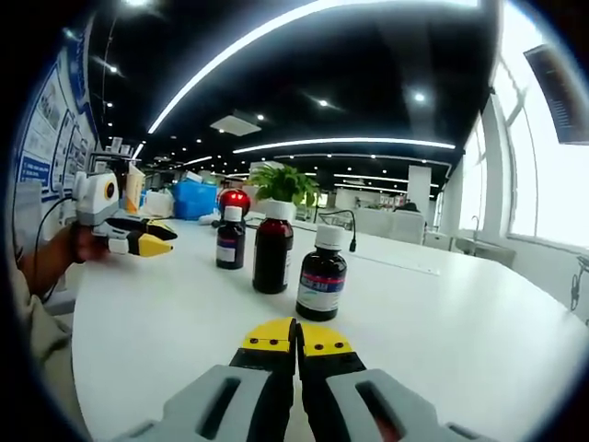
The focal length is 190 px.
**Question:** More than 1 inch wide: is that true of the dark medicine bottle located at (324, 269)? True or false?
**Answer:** True

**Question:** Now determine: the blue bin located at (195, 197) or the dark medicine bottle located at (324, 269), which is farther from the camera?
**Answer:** The blue bin

